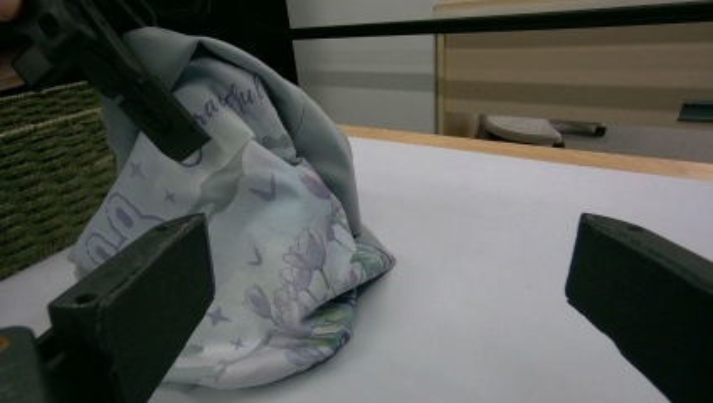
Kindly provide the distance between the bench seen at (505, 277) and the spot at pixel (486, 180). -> 6 in
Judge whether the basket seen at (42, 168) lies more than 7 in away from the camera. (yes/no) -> yes
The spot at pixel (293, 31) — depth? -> 57 in
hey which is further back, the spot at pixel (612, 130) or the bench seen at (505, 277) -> the spot at pixel (612, 130)
